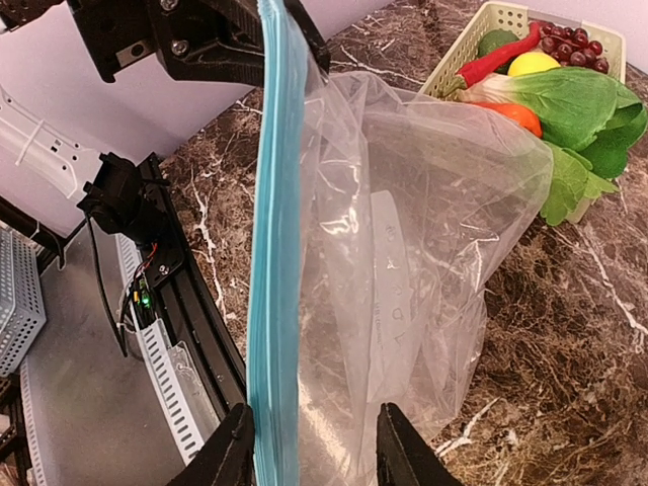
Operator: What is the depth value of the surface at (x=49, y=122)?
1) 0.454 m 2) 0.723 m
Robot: 1
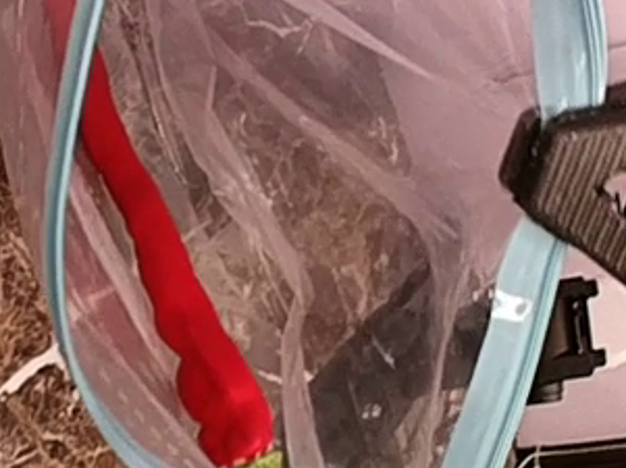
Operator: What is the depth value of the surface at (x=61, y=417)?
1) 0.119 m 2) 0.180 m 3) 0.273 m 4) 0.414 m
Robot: 3
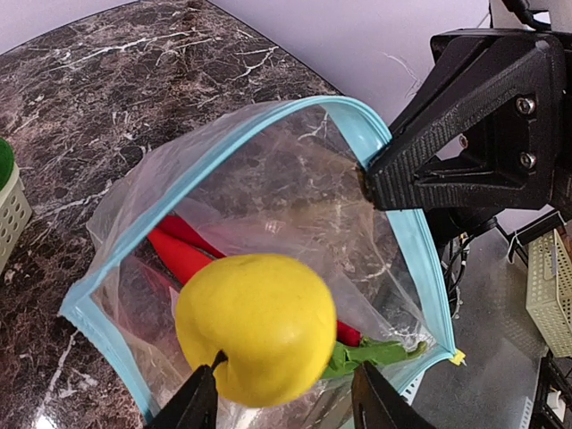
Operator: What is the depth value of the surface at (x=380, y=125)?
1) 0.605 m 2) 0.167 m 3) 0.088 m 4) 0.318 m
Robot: 3
